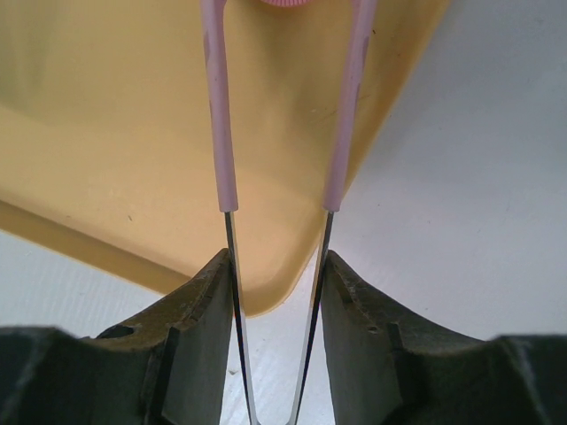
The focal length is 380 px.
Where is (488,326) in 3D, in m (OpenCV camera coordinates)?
(0.113, 0.063, 0.210)

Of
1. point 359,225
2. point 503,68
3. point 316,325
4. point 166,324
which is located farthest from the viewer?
point 316,325

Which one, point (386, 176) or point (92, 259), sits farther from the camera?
point (92, 259)

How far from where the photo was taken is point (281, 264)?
20.1cm

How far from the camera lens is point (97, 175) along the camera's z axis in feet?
0.618

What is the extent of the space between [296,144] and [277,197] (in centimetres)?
2.8

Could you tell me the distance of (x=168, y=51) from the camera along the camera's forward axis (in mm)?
164

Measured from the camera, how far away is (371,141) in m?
0.172

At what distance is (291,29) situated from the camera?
157 millimetres

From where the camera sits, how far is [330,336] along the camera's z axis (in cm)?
11.6

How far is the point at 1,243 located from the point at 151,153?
0.349 ft

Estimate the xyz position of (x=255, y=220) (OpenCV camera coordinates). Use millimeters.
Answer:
(-14, 4, 192)

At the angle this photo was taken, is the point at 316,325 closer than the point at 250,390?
Yes

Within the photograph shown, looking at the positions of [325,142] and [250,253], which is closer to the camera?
[325,142]

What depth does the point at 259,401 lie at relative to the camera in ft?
0.798

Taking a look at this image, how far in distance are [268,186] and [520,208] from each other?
12.1 centimetres

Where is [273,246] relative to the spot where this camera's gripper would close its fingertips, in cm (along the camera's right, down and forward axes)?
(-0.3, 0.1, 4.8)

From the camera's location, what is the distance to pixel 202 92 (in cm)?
16.9

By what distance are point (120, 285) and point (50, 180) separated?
2.65 inches

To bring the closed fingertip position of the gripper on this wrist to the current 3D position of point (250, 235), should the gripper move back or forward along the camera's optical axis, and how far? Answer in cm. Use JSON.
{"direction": "forward", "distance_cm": 4.7}

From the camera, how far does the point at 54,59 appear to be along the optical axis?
0.551 ft

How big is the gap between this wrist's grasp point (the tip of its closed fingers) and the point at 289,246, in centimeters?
4.7

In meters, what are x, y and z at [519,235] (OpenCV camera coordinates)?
(0.117, 0.011, 0.188)

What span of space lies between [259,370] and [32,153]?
0.566 ft

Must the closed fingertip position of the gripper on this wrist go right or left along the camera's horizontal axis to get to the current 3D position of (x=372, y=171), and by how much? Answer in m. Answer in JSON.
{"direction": "right", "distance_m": 0.044}

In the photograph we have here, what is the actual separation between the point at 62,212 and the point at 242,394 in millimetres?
152

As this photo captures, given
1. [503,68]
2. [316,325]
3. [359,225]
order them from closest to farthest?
[503,68] → [359,225] → [316,325]
